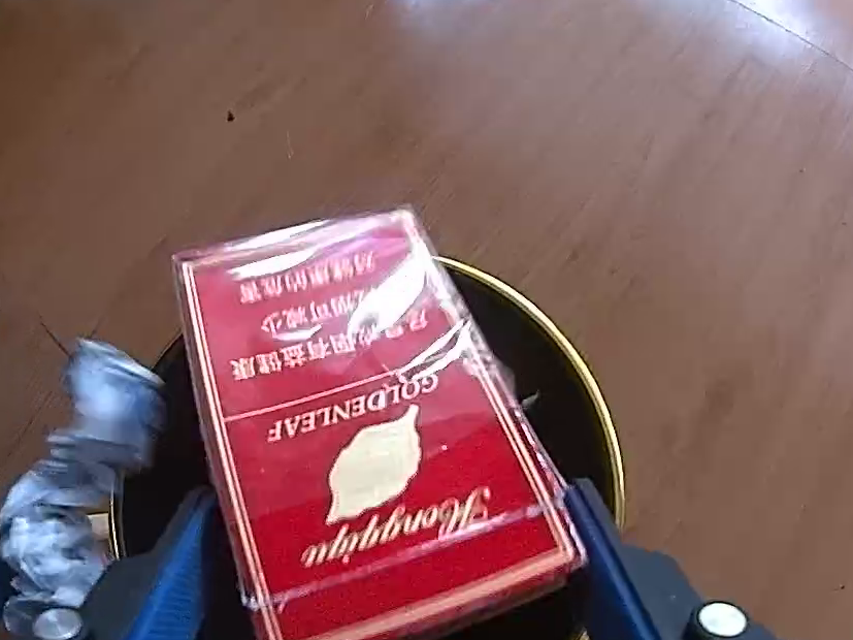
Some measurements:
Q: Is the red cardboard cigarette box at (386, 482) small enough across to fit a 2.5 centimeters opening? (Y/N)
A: N.
